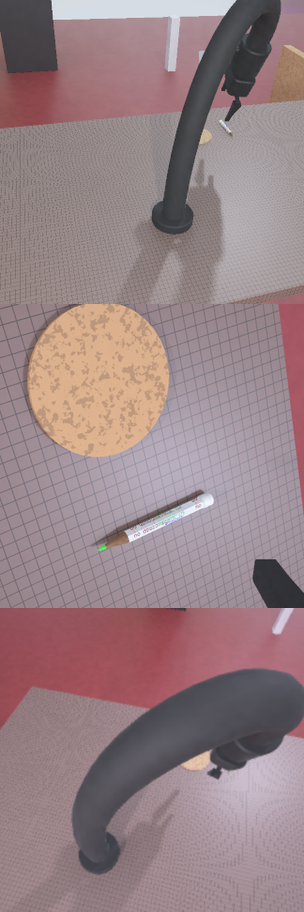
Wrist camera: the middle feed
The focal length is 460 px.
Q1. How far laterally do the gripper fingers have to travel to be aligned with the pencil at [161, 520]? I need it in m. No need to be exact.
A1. From here, 0.04m right.

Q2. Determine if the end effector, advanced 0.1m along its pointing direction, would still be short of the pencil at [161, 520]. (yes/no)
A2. yes

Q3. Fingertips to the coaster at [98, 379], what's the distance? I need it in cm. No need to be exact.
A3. It measures 15cm.

